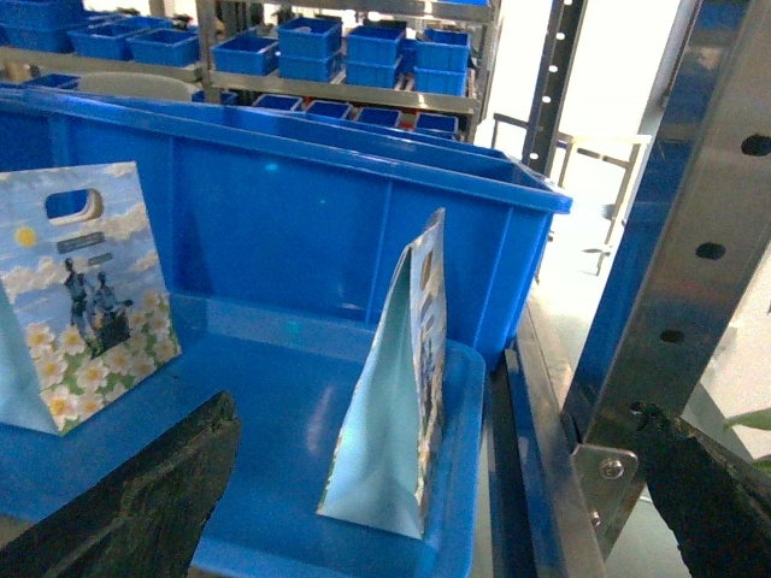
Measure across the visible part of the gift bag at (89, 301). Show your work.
Physical size: about 16.6 cm
Edge pixels: (89, 166), (89, 416)
Size in the image = 416 - 166 = 250 px
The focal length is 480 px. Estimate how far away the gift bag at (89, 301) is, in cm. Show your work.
Distance from the camera = focal length * physical size / size in the image = 480 * 16.6 / 250 = 31.9 cm
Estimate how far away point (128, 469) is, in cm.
7.5
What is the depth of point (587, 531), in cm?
24.8
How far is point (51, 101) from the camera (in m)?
0.408
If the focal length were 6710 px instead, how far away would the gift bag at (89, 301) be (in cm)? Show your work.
Distance from the camera = focal length * physical size / size in the image = 6710 * 16.6 / 250 = 445.5 cm
